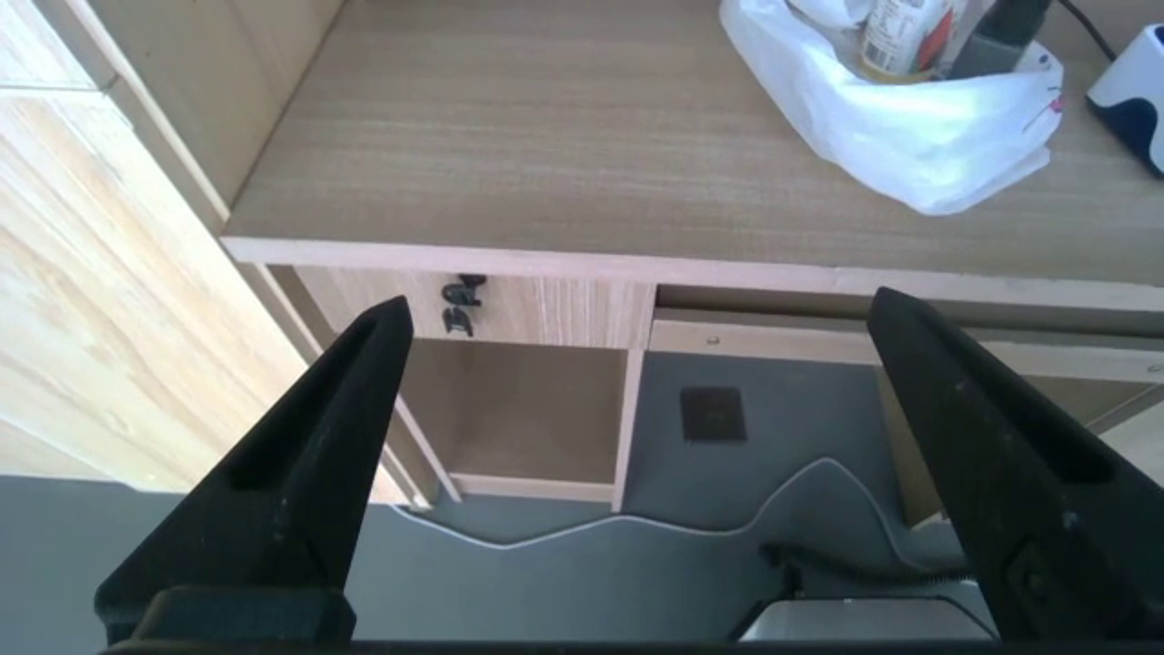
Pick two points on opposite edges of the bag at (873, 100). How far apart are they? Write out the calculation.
Physical size ≈ 21.1 cm
Edges: (749, 68), (1044, 146)
Apparent size = √((1044 − 749)² + (146 − 68)²) = 305 px
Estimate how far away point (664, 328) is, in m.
0.509
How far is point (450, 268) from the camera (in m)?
0.427
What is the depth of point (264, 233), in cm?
42.1
